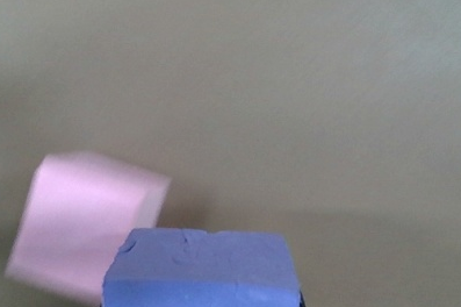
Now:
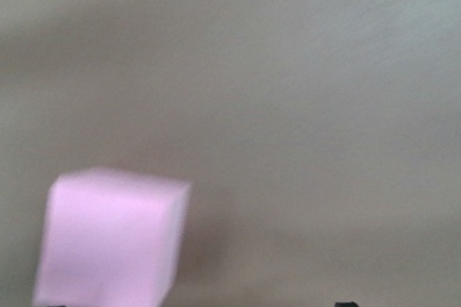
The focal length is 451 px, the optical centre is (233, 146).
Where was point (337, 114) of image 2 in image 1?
[318, 136]
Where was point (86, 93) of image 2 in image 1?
[87, 82]
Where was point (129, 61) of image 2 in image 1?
[131, 57]
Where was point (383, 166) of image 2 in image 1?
[355, 193]
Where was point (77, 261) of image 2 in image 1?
[52, 238]
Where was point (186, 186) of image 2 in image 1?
[166, 181]
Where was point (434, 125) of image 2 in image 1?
[410, 160]
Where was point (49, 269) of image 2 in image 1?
[25, 241]
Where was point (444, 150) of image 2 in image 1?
[415, 186]
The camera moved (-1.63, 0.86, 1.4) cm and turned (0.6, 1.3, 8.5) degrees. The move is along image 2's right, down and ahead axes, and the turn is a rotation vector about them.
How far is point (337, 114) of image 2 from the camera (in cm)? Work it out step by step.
In image 1: (318, 136)
Lens distortion: small
With the camera's turn undone = (318, 136) rotated by (-0.6, -1.3, -8.5) degrees = (305, 129)
Parallax in x = 305 - 337 = -32 px
Pixels from centre = 305 - 233 = 72 px
Depth = (focal length · move right - pixels from centre · move ahead) / parallax = (451 · (-1.63) - 72 · 1.4) / (-32) = (-735.13 - 100.8) / (-32) = -835.93 / (-32) = 26.1 cm
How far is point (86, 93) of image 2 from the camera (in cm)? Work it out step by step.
In image 1: (87, 82)
Lens distortion: small
With the camera's turn undone = (87, 82) rotated by (-0.6, -1.3, -8.5) degrees = (68, 109)
Parallax in x = 68 - 86 = -18 px
Pixels from centre = 68 - 233 = -165 px
Depth = (focal length · move right - pixels from centre · move ahead) / parallax = (451 · (-1.63) - (-165) · 1.4) / (-18) = (-735.13 - (-231)) / (-18) = -504.13 / (-18) = 28.0 cm
